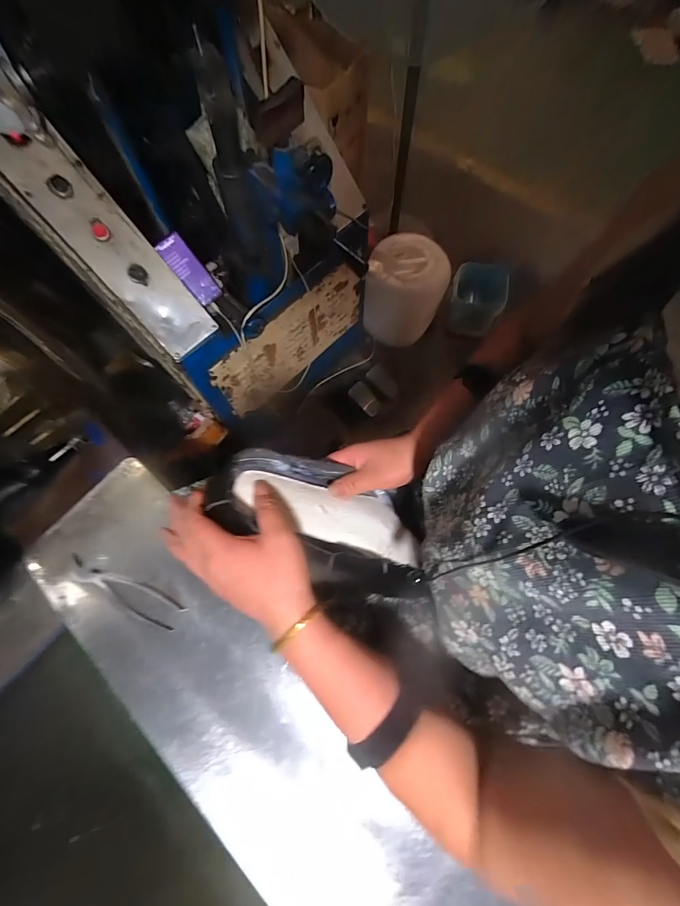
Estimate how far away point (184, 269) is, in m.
0.832
